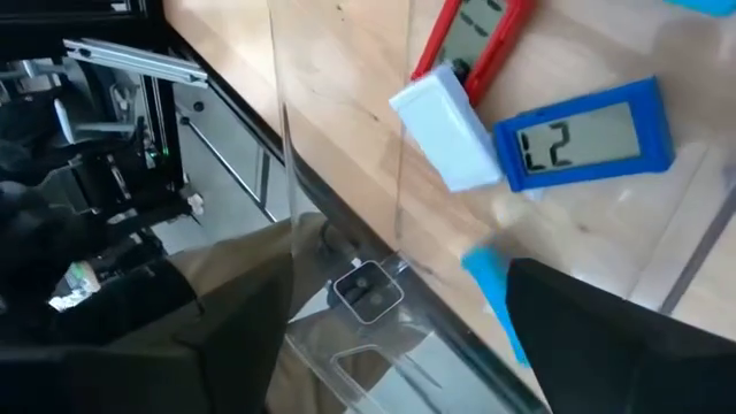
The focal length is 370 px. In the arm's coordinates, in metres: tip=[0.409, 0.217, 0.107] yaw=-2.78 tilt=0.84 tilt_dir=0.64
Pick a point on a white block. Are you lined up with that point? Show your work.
White block: pixel (452, 131)
Spot straight below the gripper: (549, 166)
Offset right in the picture ~ -0.042 m
Offset up in the picture ~ 0.007 m
Picture right, in the arm's axes = (cos(yaw), sin(yaw)) = (cos(-2.78), sin(-2.78)) = (-0.935, -0.354)
Picture up, in the arm's axes = (-sin(yaw), cos(yaw)) = (0.354, -0.935)
Move = offset right * picture right + offset up * picture up = -0.042 * (-0.935, -0.354) + 0.007 * (0.354, -0.935) = (0.042, 0.008) m
Goal = tip + move = (0.409, 0.217) + (0.042, 0.008) = (0.451, 0.225) m
Distance to move = sqrt(0.042**2 + 0.008**2) = 0.043 m
Lined up (within 0.02 m)? 0.043 >= 0.02, so no
